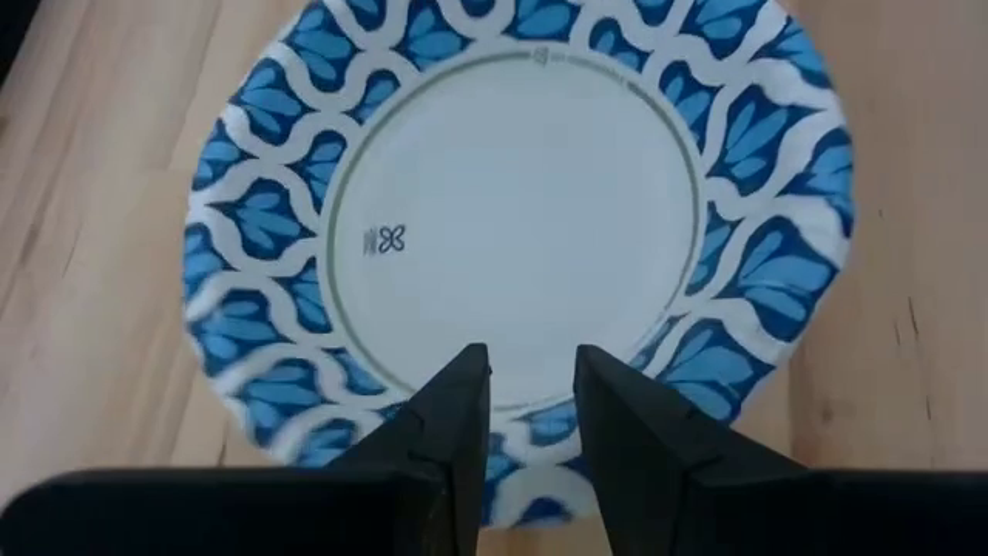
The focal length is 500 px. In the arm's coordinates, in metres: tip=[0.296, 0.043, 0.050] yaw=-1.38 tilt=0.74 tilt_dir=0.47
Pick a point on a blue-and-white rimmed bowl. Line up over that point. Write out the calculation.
Blue-and-white rimmed bowl: at (533, 176)
Going straight down, the gripper lands at: (566, 394)
Offset right in the image ≈ -0.008 m
Offset up in the image ≈ 0.078 m
Image right, in the arm's axes = (cos(yaw), sin(yaw)) = (cos(-1.38), sin(-1.38)) = (0.190, -0.982)
Image up, in the arm's axes = (-sin(yaw), cos(yaw)) = (0.982, 0.190)
Move = offset right · image right + offset up · image up = -0.008 · (0.190, -0.982) + 0.078 · (0.982, 0.190) = (0.075, 0.023) m
New position = tip + move = (0.296, 0.043) + (0.075, 0.023) = (0.371, 0.066) m
Length of the move = √(0.075² + 0.023²) = 0.078 m
Lined up to begin with (within 0.02 m)? 0.078 ≥ 0.02, so no
